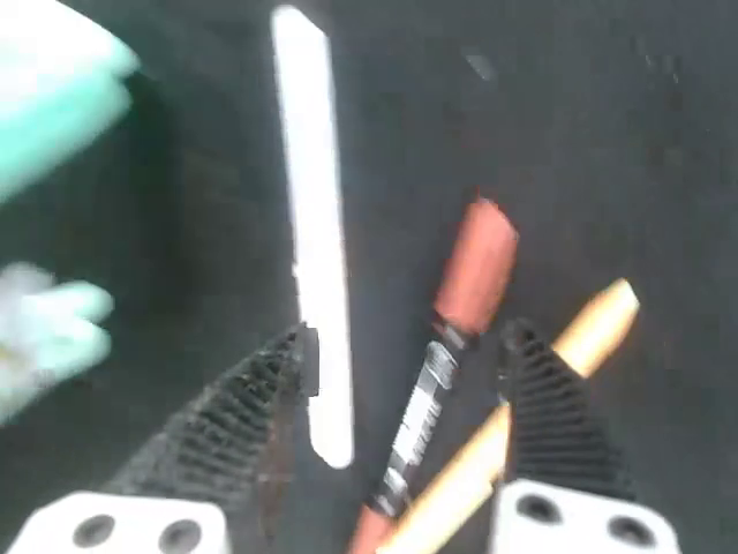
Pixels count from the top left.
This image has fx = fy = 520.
How far do you reckon the tan pencil at (588, 329) is from the reddish pen at (473, 266)?
[A] 5.2cm
[B] 2.4cm
Answer: [A] 5.2cm
Find the distance between the tan pencil at (588, 329) and the camera.
[A] 5.5cm
[B] 19.3cm
[C] 2.9cm
[D] 10.3cm
Answer: [B] 19.3cm
I'd like the distance from the camera to the spot at (459, 82).
[A] 12.6cm
[B] 25.8cm
[C] 18.0cm
Answer: [C] 18.0cm
Give me the range from the camera to the spot at (117, 192).
[A] 5.9cm
[B] 17.6cm
[C] 10.2cm
Answer: [B] 17.6cm
Give me the range from the camera to the reddish pen at (473, 266).
[A] 2.4cm
[B] 18.1cm
[C] 9.3cm
[D] 4.8cm
Answer: [B] 18.1cm
So how far away from us is the spot at (375, 418) in this picture?
[A] 19.4cm
[B] 31.1cm
Answer: [A] 19.4cm
Straight-line distance, the spot at (69, 254) to the spot at (77, 530)?
[A] 23.5cm
[B] 12.7cm
Answer: [B] 12.7cm
How far from the camera would you say the spot at (69, 254) is?
[A] 8.5cm
[B] 17.7cm
Answer: [B] 17.7cm
